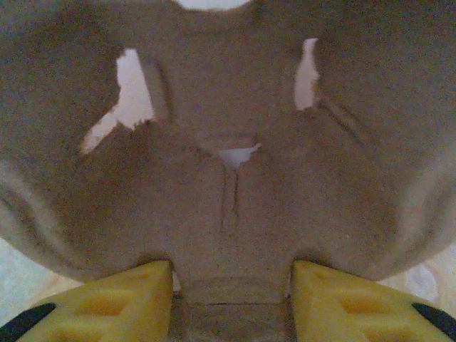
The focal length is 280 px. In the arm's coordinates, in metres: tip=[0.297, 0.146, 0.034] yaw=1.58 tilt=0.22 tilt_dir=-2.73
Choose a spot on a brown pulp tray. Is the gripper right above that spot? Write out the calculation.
Brown pulp tray: pixel (228, 179)
Where the gripper would land: (232, 273)
Gap right in the image ≈ -0.002 m
Gap up in the image ≈ 0.029 m
Image right, in the arm's axes = (cos(yaw), sin(yaw)) = (cos(1.58), sin(1.58)) = (-0.009, 1.000)
Image up, in the arm's axes = (-sin(yaw), cos(yaw)) = (-1.000, -0.009)
Move = gap right × image right + gap up × image up = -0.002 × (-0.009, 1.000) + 0.029 × (-1.000, -0.009) = (-0.029, -0.002) m
Target = tip + move = (0.297, 0.146) + (-0.029, -0.002) = (0.268, 0.144) m
Distance to move = √((-0.029)² + (-0.002)²) = 0.029 m
Lined up (within 0.02 m)? 0.029 ≥ 0.02, so no
